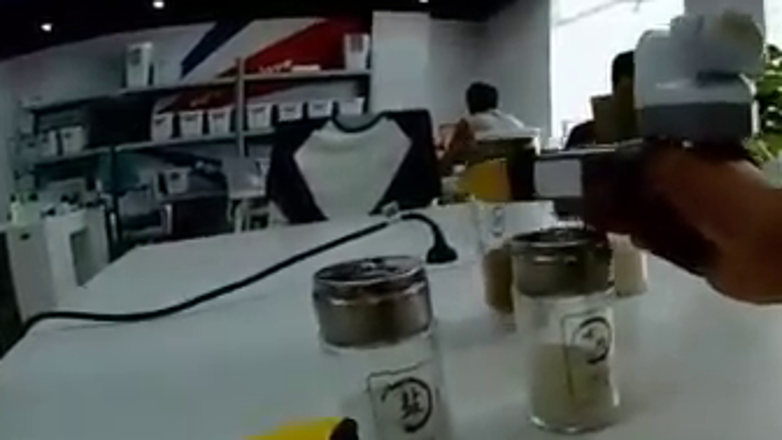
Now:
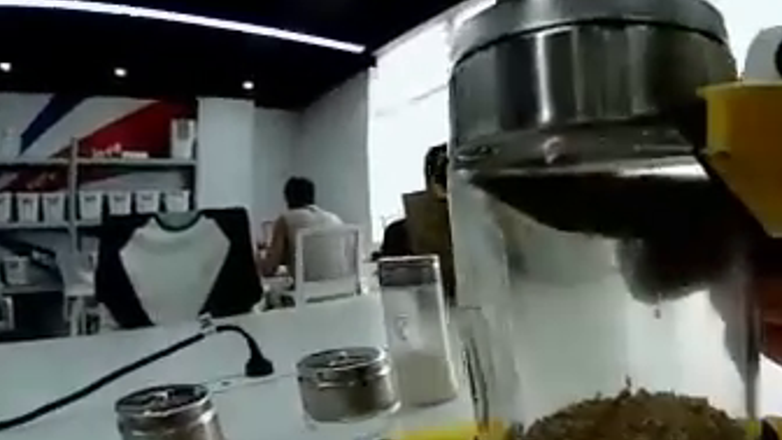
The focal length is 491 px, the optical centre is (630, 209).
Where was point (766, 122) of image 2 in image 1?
moved
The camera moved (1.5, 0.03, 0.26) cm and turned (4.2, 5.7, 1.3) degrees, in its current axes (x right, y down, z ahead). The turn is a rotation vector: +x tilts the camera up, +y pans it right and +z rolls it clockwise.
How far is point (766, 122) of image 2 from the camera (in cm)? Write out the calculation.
Match in image 1: it moved, so can't triangulate
Depth ≈ 8.3 cm
